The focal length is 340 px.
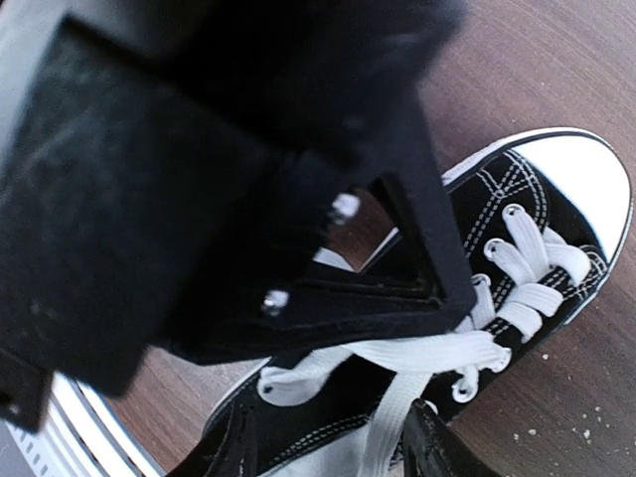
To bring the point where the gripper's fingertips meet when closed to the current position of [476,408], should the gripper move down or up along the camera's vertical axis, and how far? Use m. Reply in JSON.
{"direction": "down", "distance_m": 0.032}

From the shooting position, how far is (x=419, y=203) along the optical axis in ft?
0.200

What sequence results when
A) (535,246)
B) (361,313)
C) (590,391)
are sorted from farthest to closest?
(590,391), (535,246), (361,313)

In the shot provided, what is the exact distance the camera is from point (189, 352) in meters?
0.055

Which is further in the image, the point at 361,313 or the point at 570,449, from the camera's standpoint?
the point at 570,449

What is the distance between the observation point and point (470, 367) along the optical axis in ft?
0.308

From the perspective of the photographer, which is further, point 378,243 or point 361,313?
point 378,243

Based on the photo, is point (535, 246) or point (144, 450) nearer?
point (535, 246)

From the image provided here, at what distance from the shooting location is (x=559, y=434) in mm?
131

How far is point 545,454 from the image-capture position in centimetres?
13.0

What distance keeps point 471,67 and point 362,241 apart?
13.4cm

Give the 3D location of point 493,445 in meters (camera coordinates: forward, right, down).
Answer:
(0.136, 0.089, 0.109)

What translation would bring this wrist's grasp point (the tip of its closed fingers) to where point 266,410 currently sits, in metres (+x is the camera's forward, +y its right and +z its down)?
(0.032, -0.025, 0.017)

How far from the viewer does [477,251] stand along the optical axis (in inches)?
5.03

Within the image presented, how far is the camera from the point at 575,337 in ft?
0.465

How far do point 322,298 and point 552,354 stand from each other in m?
0.147

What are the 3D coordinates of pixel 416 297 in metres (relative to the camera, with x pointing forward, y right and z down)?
(0.087, 0.025, 0.016)

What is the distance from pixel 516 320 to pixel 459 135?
11.2cm

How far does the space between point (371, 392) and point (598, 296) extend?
0.464 ft

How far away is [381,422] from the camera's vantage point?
9.9cm

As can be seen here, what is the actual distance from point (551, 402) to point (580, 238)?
9.3 centimetres

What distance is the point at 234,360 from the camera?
0.061 m

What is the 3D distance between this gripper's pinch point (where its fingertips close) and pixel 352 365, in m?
0.032

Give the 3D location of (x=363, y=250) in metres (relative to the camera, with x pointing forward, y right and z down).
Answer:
(0.167, 0.020, 0.007)

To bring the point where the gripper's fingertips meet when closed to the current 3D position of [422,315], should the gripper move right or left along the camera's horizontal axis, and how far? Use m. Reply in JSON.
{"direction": "right", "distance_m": 0.024}

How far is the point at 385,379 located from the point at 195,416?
0.112 meters

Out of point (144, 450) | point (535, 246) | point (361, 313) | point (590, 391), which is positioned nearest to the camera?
point (361, 313)
